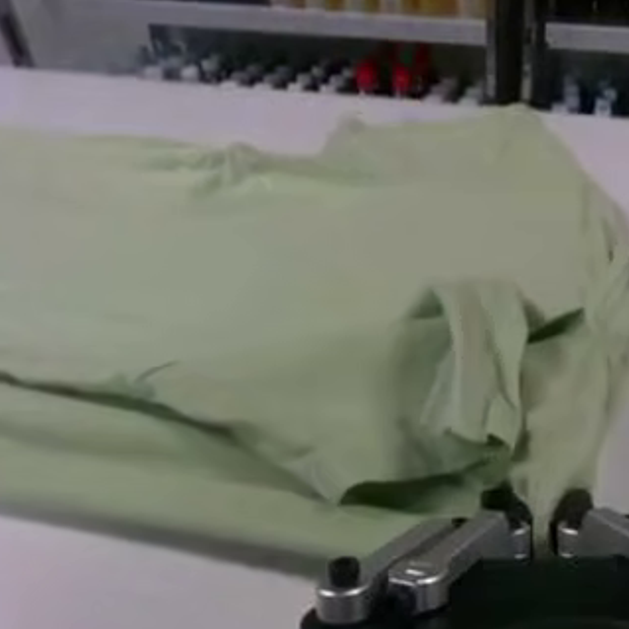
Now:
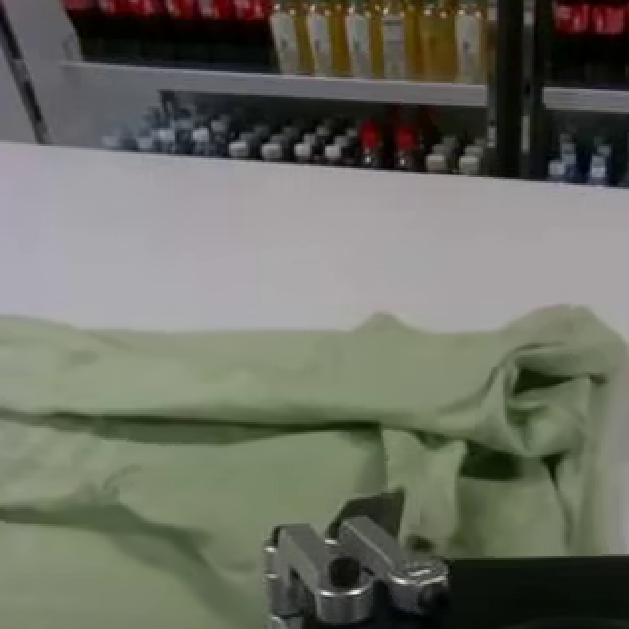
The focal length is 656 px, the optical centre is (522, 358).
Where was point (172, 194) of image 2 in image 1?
[142, 123]
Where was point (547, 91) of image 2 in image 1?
[550, 29]
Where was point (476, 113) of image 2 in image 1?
[475, 53]
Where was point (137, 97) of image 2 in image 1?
[123, 32]
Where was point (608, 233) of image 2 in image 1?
[602, 168]
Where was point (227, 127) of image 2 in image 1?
[218, 66]
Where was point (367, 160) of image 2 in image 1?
[363, 94]
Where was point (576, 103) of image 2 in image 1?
[581, 42]
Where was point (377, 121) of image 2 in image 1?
[373, 60]
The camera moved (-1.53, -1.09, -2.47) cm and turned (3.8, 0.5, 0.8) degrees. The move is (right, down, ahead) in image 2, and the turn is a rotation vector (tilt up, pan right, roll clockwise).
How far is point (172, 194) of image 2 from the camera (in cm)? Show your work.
In image 1: (142, 123)
Lens distortion: small
Corrected for the turn = (142, 123) rotated by (-3.8, -0.5, -0.8) degrees = (139, 175)
Parallax in x = 139 - 172 = -33 px
Pixels from centre = 139 - 522 = -383 px
Depth = (focal length * move right - pixels from centre * move ahead) / parallax = (656 * (-1.53) - (-383) * (-2.47)) / (-33) = (-1003.68 - 946.01) / (-33) = -1949.69 / (-33) = 59.1 cm
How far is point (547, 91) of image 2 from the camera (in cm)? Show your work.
In image 1: (550, 29)
Lens distortion: small
Corrected for the turn = (550, 29) rotated by (-3.8, -0.5, -0.8) degrees = (539, 82)
Parallax in y = 82 - 91 = -9 px, too small to triangulate
Estimated depth ~ 123.2 cm
